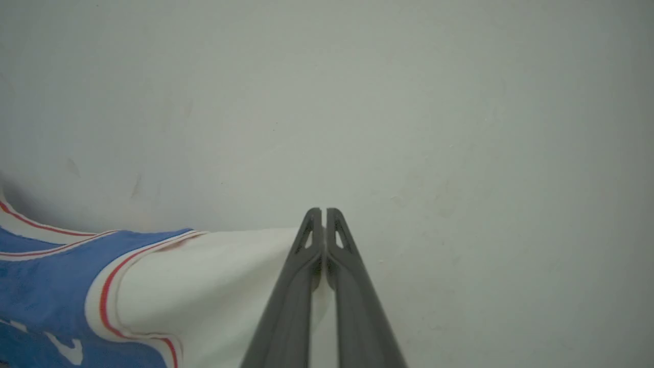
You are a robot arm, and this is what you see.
**is the spot at 414,242 closer than 300 mm to the camera
Write 1 for yes and 0 for no.**
1

**Give me the depth of the spot at 179,24.**
approx. 169 mm

**If I'm looking through this camera, how far away is the spot at 380,13?**
approx. 158 mm

**Tell me how far into the scene the spot at 82,146 sits, measured from the camera.**
approx. 202 mm

**So how far is the spot at 414,242 from the spot at 179,24?**
approx. 236 mm

**Find the real distance, not the image one, between the spot at 82,146 and the spot at 180,44.**
approx. 123 mm

